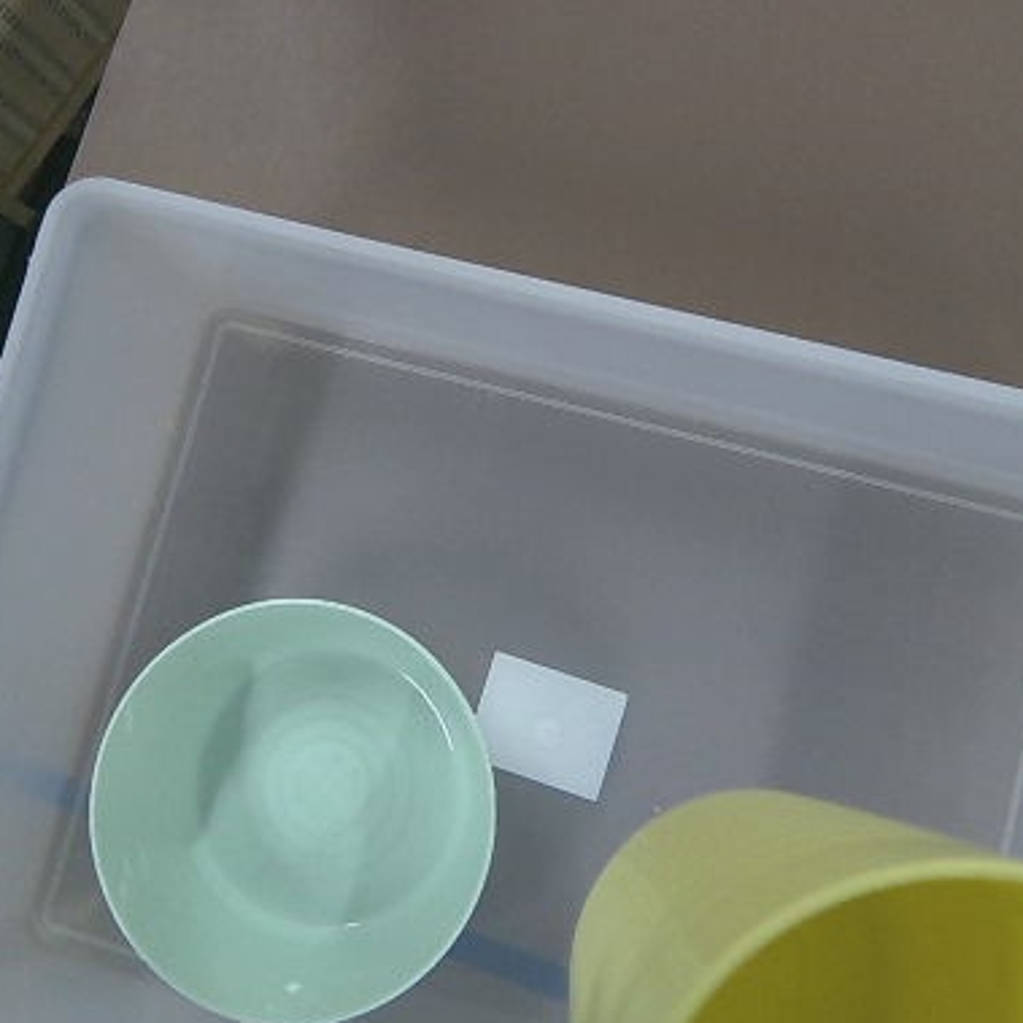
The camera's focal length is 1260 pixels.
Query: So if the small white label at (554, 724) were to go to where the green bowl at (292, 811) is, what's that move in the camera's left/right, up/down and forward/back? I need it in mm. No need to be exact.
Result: 84mm to the left, then 28mm down, then 2mm forward
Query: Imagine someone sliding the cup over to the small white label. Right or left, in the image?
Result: left
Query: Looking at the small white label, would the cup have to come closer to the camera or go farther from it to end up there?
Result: farther
